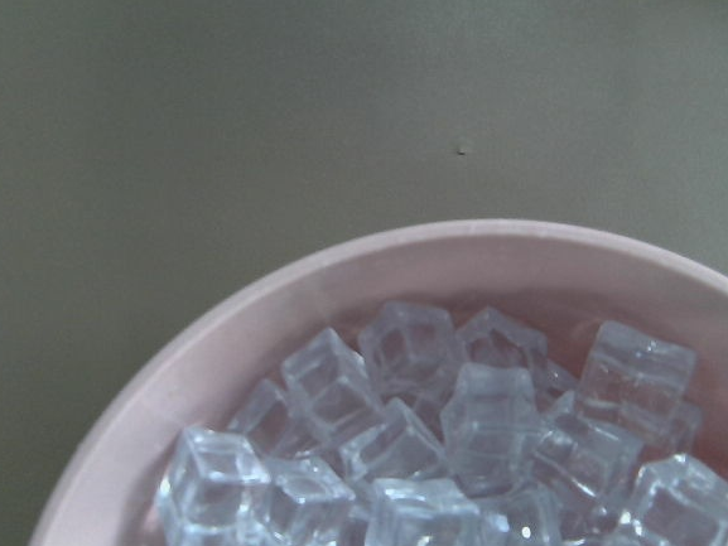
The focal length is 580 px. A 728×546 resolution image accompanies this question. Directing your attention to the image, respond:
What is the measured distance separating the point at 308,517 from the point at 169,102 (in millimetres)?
162

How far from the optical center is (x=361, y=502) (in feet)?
0.518

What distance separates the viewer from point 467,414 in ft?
0.537

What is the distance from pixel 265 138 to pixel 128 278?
7.5 cm

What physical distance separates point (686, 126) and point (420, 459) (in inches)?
6.56

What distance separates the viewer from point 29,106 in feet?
0.748

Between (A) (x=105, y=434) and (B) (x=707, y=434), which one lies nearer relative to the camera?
(A) (x=105, y=434)

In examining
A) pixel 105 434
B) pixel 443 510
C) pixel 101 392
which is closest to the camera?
pixel 105 434

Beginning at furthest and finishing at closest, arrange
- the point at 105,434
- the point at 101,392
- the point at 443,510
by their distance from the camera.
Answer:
the point at 101,392, the point at 443,510, the point at 105,434

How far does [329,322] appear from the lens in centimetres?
16.6

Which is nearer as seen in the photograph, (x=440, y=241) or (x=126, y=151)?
(x=440, y=241)

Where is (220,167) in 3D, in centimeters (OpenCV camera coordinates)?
(-5.6, -4.1, 22.5)

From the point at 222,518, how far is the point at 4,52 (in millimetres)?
200

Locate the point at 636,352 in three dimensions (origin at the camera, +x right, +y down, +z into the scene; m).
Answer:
(0.073, 0.021, 0.157)

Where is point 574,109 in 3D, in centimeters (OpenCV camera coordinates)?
(8.2, -6.4, 22.6)

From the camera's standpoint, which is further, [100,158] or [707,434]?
[100,158]

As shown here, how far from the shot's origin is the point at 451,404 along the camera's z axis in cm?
16.5

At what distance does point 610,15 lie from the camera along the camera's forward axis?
229mm

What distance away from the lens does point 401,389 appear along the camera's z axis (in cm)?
16.6

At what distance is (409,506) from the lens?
6.08 inches

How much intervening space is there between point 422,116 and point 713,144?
11.3cm

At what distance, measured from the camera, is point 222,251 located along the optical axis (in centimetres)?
22.3

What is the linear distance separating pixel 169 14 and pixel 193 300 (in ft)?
0.375
